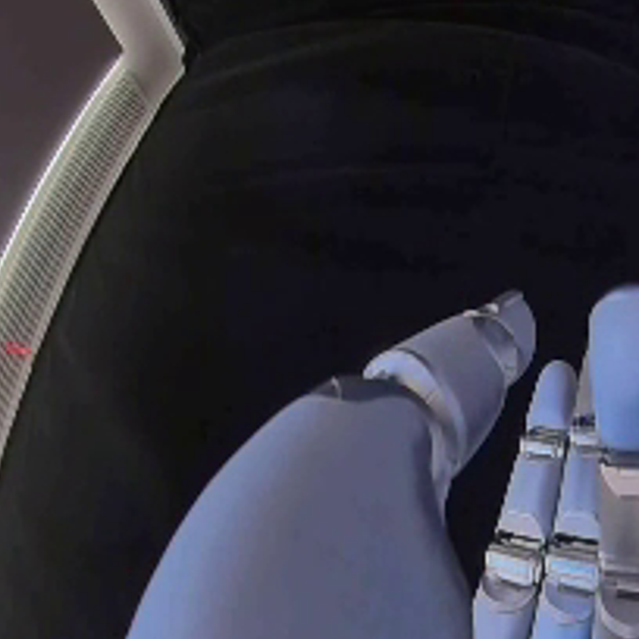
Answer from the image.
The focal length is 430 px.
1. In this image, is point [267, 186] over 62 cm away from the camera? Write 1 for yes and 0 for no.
1
